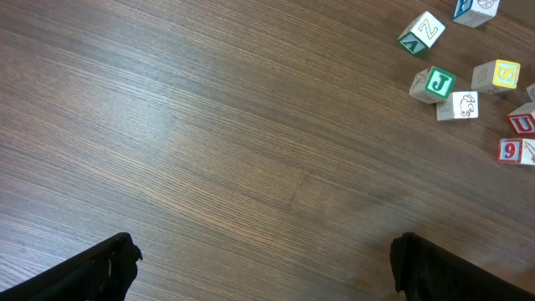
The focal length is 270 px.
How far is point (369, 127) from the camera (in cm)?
33.1
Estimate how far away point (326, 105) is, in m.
0.327
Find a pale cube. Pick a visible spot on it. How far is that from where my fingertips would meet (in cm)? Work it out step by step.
Where the fingertips would meet: pixel (265, 247), depth ≈ 9.5 cm
Pale cube: pixel (420, 34), depth ≈ 30.4 cm
Forward = object depth - fingertip depth = 30.4 - 9.5 = 20.9 cm
Right of the fingertips ≈ 17.4 cm
Down from the fingertips ≈ -16.5 cm
Straight-line distance = √(forward² + right² + down²) = √(20.9² + 17.4² + (-16.5)²) = 31.8 cm
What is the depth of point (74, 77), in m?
0.304
